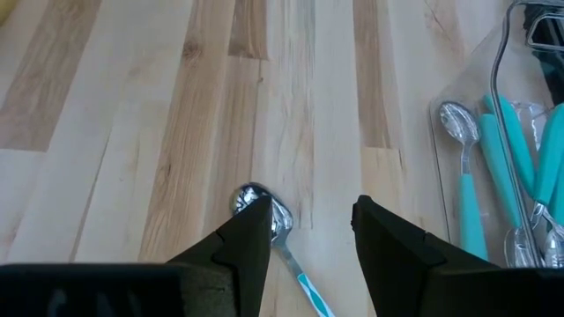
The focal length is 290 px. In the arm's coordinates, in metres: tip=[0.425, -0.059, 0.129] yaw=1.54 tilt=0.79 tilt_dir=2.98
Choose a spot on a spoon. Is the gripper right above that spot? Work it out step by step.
Spoon: at (279, 220)
Where the gripper would land: (278, 250)
Gap right in the image ≈ 0.000 m
Gap up in the image ≈ 0.021 m
Image right, in the arm's axes = (cos(yaw), sin(yaw)) = (cos(1.54), sin(1.54)) = (0.031, 1.000)
Image up, in the arm's axes = (-sin(yaw), cos(yaw)) = (-1.000, 0.031)
Move = gap right × image right + gap up × image up = 0.000 × (0.031, 1.000) + 0.021 × (-1.000, 0.031) = (-0.021, 0.001) m
New position = tip + move = (0.425, -0.059) + (-0.021, 0.001) = (0.404, -0.058) m
Distance to move = √((-0.021)² + 0.001²) = 0.021 m
Lined up (within 0.02 m)? 0.021 ≥ 0.02, so no
